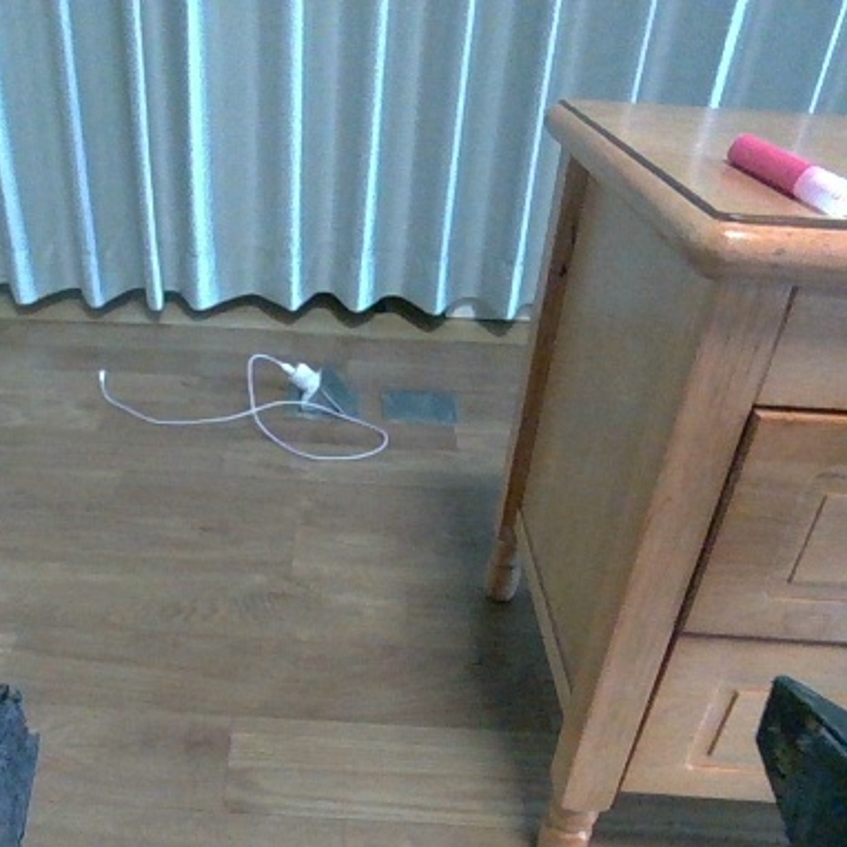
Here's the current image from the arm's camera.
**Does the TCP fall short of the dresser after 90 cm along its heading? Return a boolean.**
false

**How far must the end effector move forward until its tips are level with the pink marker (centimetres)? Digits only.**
36.1

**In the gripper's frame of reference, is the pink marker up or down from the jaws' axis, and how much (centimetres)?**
up 0.7

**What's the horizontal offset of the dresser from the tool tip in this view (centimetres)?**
right 23.4

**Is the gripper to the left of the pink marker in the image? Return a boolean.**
true

